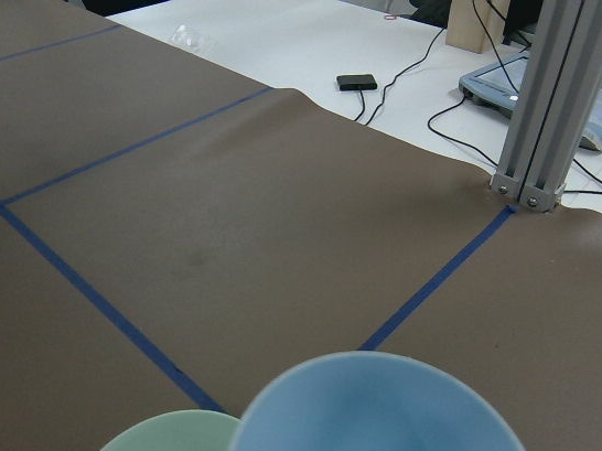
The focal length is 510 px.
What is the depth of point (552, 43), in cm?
43.4
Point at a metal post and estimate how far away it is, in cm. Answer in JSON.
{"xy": [578, 32], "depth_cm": 41.8}
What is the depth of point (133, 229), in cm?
50.1
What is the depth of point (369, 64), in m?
1.08
